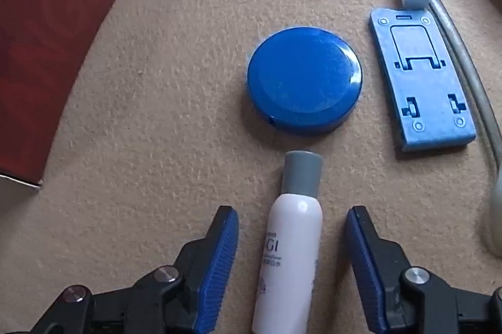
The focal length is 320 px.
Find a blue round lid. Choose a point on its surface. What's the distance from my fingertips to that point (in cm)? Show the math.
Where the fingertips would meet: pixel (293, 220), depth ≈ 12.9 cm
Blue round lid: pixel (304, 73), depth ≈ 13.3 cm
Forward = object depth - fingertip depth = 13.3 - 12.9 = 0.4 cm
Right of the fingertips ≈ 0.5 cm
Down from the fingertips ≈ -6.1 cm
Distance = √(forward² + right² + down²) = √(0.4² + 0.5² + (-6.1)²) = 6.1 cm
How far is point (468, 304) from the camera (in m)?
0.07
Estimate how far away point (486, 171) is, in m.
0.13
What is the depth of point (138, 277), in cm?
11.9
